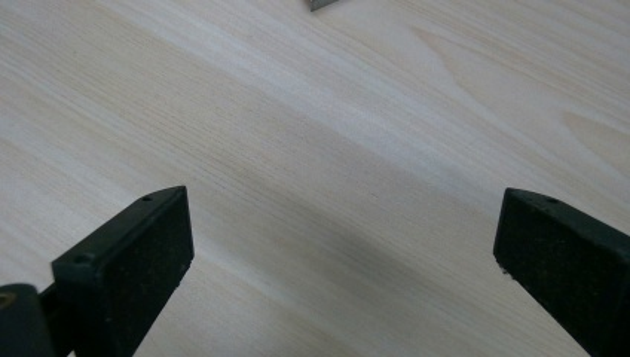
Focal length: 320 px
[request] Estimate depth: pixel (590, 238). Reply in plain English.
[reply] Pixel (590, 238) has a depth from the camera of 66 mm.
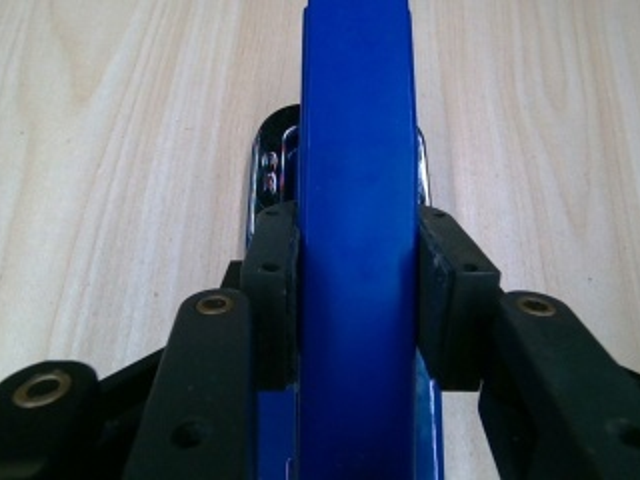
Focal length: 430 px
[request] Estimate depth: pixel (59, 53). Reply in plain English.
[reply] Pixel (59, 53) has a depth from the camera of 168 mm.
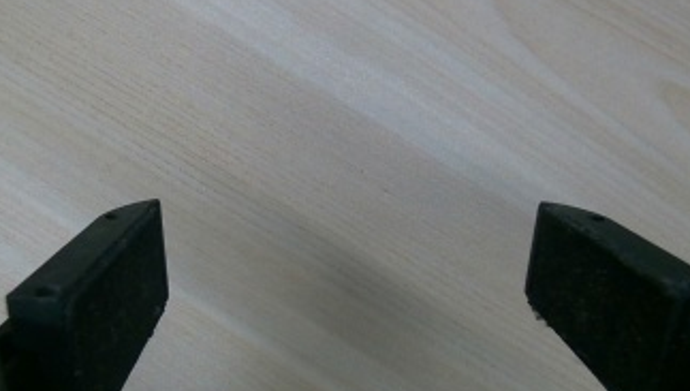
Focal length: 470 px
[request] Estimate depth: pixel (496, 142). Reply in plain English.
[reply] Pixel (496, 142) has a depth from the camera of 161 mm.
